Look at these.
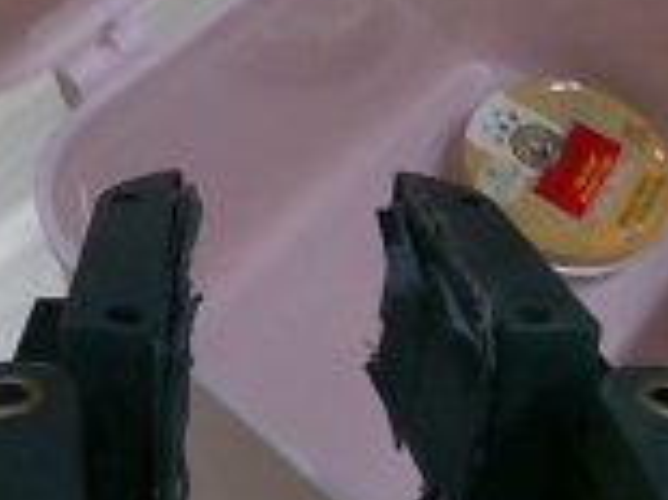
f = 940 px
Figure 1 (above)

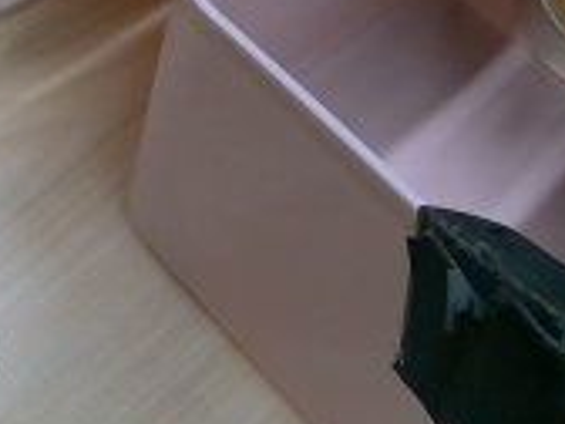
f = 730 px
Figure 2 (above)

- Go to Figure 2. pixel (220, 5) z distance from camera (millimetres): 210
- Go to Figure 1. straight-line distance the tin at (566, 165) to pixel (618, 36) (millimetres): 49
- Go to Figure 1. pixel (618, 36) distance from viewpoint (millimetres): 324
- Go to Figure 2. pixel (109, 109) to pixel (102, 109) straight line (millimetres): 3
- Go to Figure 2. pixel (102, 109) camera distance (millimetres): 286
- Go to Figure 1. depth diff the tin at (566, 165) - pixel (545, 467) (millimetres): 232
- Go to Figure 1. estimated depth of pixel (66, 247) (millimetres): 162
